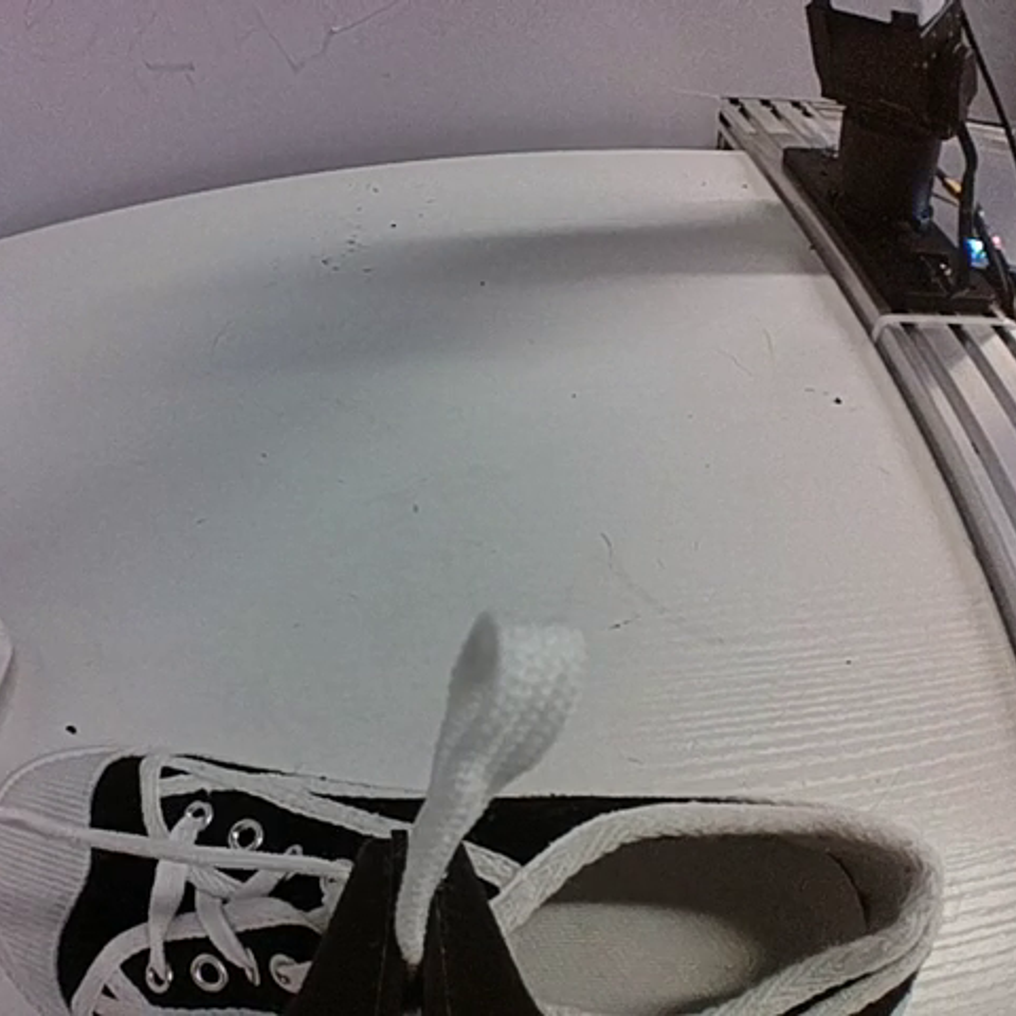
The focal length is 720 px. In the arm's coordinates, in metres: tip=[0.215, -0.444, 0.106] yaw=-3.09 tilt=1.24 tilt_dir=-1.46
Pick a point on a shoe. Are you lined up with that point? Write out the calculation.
Shoe: at (638, 904)
Spot straight below the gripper: (482, 957)
Error right in the picture ≈ 0.038 m
Error up in the picture ≈ 0.004 m
Picture right, in the arm's axes = (cos(yaw), sin(yaw)) = (cos(-3.09), sin(-3.09)) = (-0.999, -0.052)
Picture up, in the arm's axes = (-sin(yaw), cos(yaw)) = (0.052, -0.999)
Move = error right × picture right + error up × picture up = 0.038 × (-0.999, -0.052) + 0.004 × (0.052, -0.999) = (-0.038, -0.006) m
New position = tip + move = (0.215, -0.444) + (-0.038, -0.006) = (0.177, -0.450) m
Length of the move = √((-0.038)² + (-0.006)²) = 0.038 m
Lined up (within 0.02 m)? 0.038 ≥ 0.02, so no
